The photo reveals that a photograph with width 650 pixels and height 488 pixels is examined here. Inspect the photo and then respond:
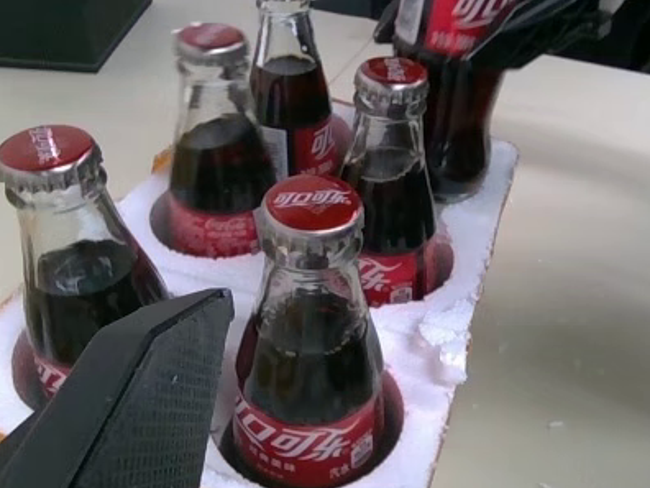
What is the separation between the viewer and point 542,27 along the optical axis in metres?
0.265

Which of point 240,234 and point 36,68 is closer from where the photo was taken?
point 240,234

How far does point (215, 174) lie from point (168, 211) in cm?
3.3

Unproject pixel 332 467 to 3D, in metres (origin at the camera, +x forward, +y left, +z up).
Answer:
(0.210, -0.002, -0.073)

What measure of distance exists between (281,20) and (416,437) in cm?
21.1

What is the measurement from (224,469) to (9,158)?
111 mm

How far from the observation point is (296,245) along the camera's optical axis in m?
0.170

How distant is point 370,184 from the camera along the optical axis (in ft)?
0.842

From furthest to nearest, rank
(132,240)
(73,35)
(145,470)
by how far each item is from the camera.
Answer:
(73,35)
(132,240)
(145,470)

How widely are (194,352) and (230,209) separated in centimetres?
20.3

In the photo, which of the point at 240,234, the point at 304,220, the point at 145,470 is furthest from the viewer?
the point at 240,234

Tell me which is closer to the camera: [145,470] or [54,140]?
[145,470]

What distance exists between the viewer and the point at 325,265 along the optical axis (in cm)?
17.5

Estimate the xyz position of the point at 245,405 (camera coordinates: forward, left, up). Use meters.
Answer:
(0.208, 0.025, -0.051)

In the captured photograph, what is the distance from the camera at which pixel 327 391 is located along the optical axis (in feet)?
0.642

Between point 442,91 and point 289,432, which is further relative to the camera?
point 442,91

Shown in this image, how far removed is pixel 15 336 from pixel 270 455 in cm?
10.7

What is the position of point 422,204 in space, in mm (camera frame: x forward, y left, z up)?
(266, -40, 16)

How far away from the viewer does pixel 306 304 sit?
18.3 cm

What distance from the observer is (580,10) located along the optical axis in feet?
0.884

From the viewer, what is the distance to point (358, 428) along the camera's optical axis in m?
0.209

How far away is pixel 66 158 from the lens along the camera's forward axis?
0.636 feet

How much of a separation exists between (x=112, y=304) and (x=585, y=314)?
291 mm
